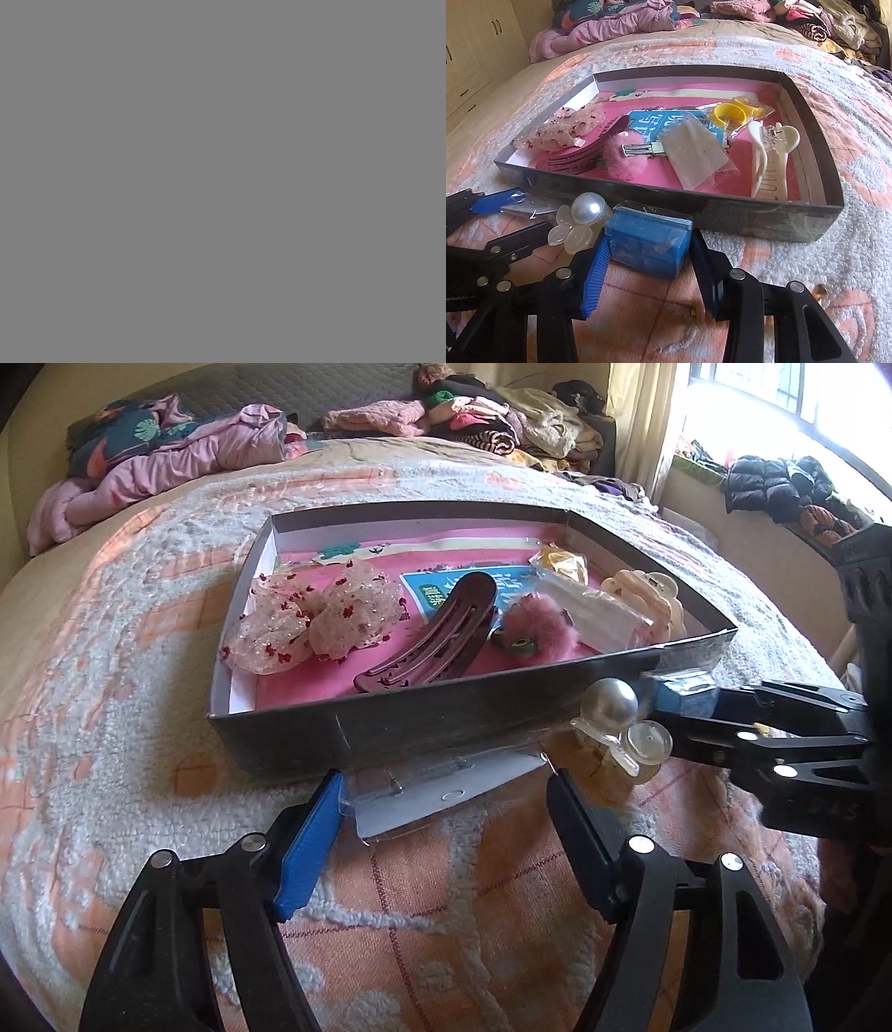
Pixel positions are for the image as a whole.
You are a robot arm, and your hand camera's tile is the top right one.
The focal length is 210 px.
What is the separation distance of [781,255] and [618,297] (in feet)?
0.339

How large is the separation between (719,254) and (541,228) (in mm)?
118

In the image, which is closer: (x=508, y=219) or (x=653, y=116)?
(x=508, y=219)

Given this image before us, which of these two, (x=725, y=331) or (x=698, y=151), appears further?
(x=698, y=151)

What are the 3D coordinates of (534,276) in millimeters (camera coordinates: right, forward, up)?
(-95, 116, -70)

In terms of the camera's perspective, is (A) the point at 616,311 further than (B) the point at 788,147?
No

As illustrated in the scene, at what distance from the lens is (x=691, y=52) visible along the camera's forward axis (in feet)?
1.460

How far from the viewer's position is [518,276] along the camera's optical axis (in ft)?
0.380

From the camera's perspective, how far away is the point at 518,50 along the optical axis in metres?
1.742

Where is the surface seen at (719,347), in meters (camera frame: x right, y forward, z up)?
(0.030, 0.084, -0.089)

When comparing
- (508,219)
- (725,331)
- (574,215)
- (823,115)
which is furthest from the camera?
(823,115)

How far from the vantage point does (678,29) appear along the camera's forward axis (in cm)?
89.5

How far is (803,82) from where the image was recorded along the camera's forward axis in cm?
27.6

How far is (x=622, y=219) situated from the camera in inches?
4.07

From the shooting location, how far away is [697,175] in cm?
15.0

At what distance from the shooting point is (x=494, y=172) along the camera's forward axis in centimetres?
21.7

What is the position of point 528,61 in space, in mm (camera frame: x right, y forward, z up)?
(-1813, 1965, 1610)

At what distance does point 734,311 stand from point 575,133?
0.677 ft

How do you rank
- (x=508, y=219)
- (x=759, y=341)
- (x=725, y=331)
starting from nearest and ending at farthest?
(x=759, y=341) → (x=725, y=331) → (x=508, y=219)

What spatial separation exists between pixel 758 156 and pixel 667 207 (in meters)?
0.071

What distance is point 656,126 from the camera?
0.213 m

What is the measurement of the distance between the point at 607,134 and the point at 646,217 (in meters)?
0.120

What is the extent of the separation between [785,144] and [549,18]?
2.781 m
